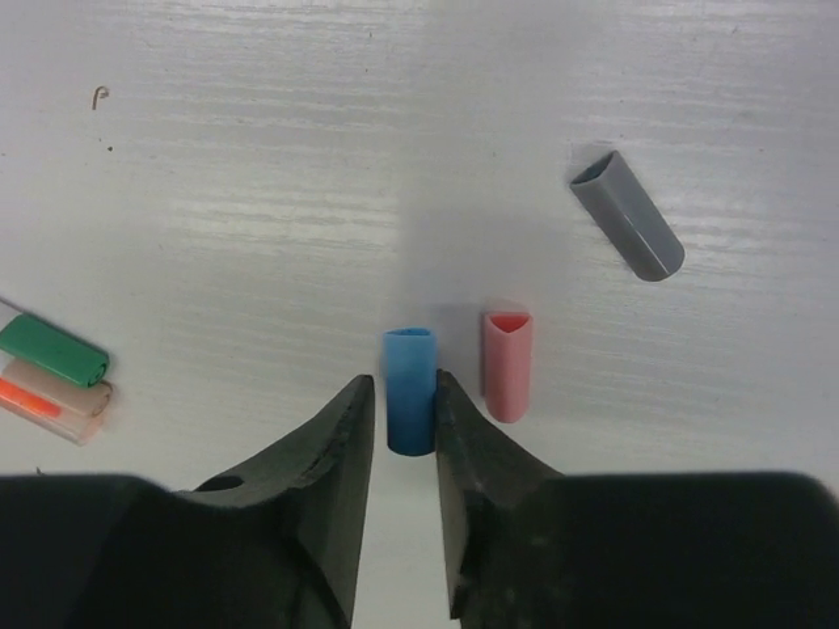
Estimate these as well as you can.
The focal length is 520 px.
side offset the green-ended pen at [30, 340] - left by 12cm
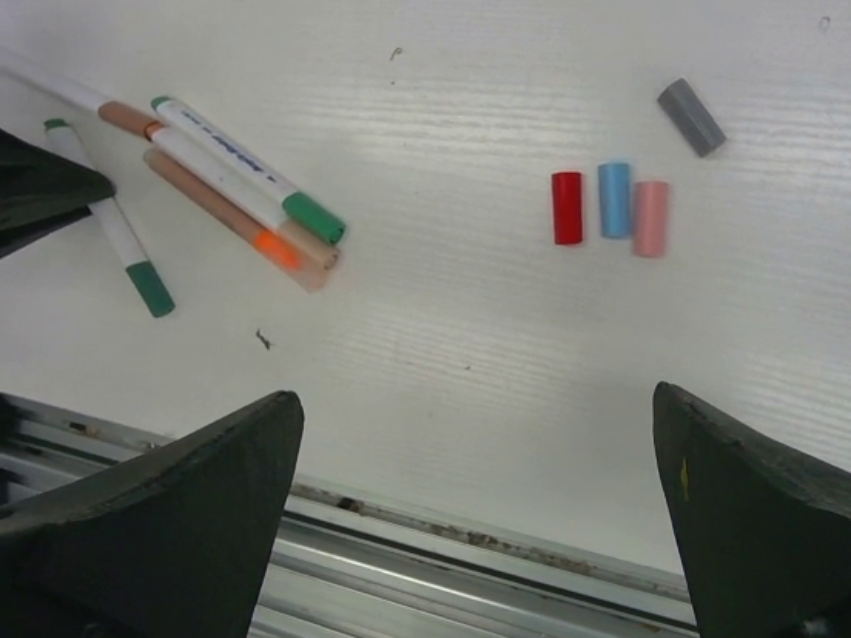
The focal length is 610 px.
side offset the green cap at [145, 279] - left by 19cm
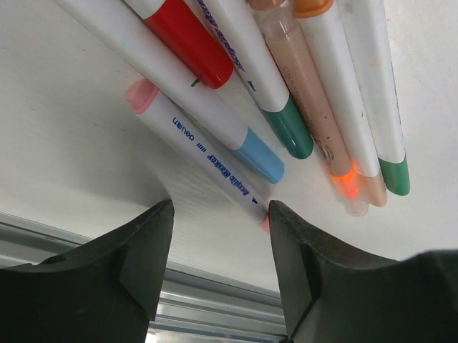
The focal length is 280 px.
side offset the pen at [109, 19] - left by 3cm
